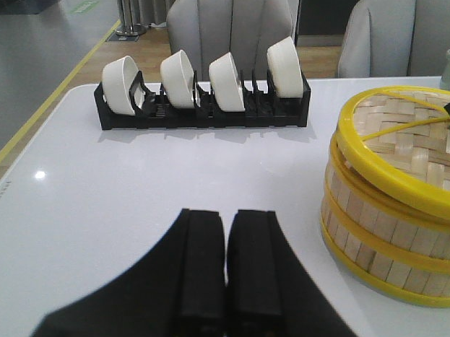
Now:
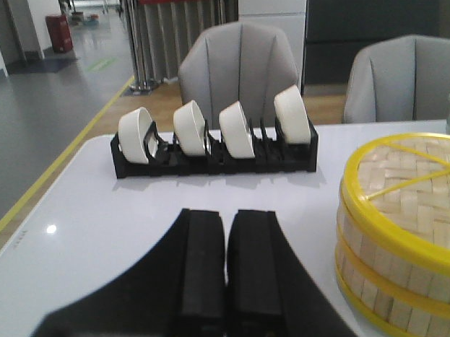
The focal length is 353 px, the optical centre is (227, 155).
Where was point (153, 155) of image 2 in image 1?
[140, 106]
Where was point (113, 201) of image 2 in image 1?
[99, 152]
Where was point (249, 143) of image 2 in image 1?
[239, 97]
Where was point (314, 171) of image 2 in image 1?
[304, 126]
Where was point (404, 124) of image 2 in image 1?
[397, 79]
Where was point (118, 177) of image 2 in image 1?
[104, 129]
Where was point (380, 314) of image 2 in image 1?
[361, 265]
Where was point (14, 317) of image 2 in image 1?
[2, 265]
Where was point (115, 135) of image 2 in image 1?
[99, 85]
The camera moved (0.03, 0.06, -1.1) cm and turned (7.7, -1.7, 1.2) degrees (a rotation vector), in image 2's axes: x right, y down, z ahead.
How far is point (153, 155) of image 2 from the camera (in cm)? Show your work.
In image 1: (140, 106)
Lens distortion: small
Corrected for the turn = (140, 106) rotated by (-7.7, 1.7, -1.2) degrees = (151, 156)
Parallax in x = 151 - 153 = -2 px, too small to triangulate
Depth ≈ 73.2 cm
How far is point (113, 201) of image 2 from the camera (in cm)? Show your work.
In image 1: (99, 152)
Lens distortion: small
Corrected for the turn = (99, 152) rotated by (-7.7, 1.7, -1.2) degrees = (110, 202)
Parallax in x = 110 - 113 = -3 px, too small to triangulate
Depth ≈ 64.3 cm
